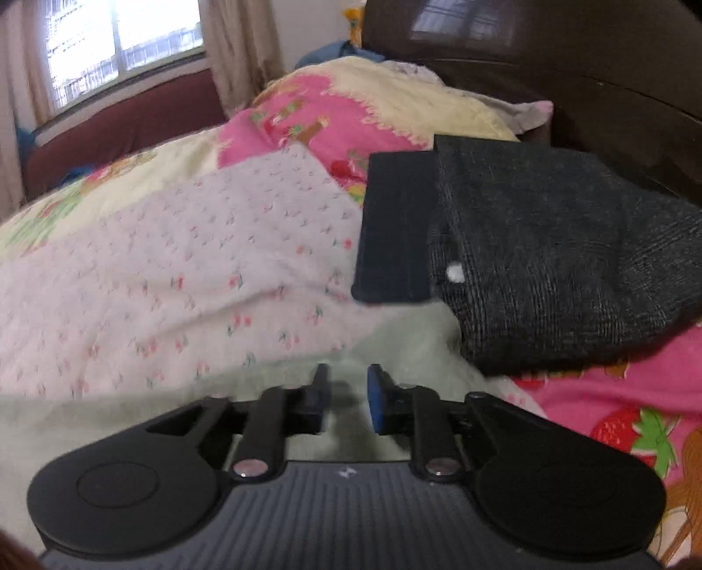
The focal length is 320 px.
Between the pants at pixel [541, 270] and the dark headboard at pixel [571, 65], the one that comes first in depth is the pants.
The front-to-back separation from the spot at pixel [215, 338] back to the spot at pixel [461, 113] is 20 cm.
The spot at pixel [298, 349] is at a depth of 19 cm.
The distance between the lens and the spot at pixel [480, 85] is 54 cm.
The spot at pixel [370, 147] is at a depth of 39 cm.
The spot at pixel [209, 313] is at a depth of 22 cm.
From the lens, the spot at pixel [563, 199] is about 19 cm away.
